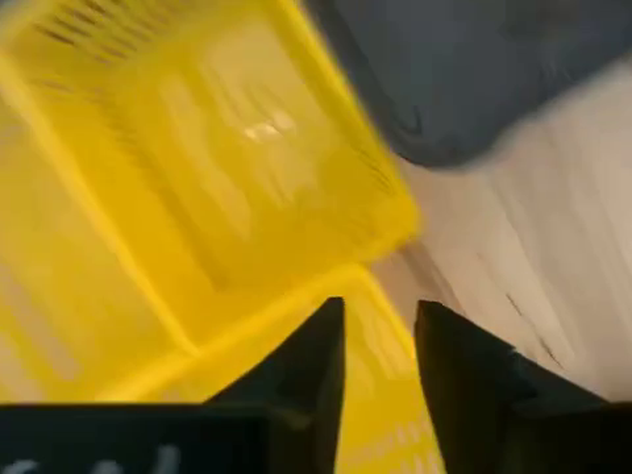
measured distance the yellow baskets located at (190, 171) to point (32, 136) (mm): 90
the yellow baskets located at (190, 171) z-depth (mm): 222
viewer distance to point (399, 138) (mm): 205
camera distance point (61, 311) minus point (88, 95) (mm): 49
depth reading for point (32, 136) (mm): 236
depth of point (327, 84) (mm): 201
